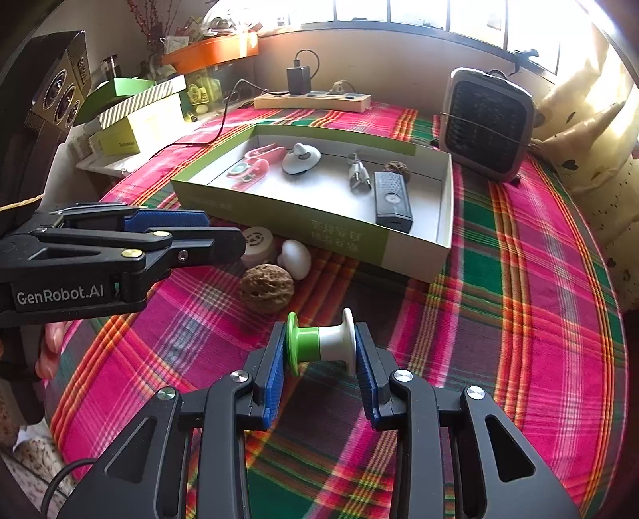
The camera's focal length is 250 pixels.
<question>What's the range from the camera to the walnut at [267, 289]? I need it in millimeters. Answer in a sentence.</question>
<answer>Measured from the camera, the walnut at [267, 289] is 131 mm away.</answer>
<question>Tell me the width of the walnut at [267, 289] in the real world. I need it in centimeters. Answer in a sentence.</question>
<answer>The width across the walnut at [267, 289] works out to 3.0 cm.</answer>
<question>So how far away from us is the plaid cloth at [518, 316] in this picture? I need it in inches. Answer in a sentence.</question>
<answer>The z-distance from the camera to the plaid cloth at [518, 316] is 5.1 in.</answer>
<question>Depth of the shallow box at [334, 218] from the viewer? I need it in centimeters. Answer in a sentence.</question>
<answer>Seen from the camera, the shallow box at [334, 218] lies at a depth of 14.5 cm.</answer>
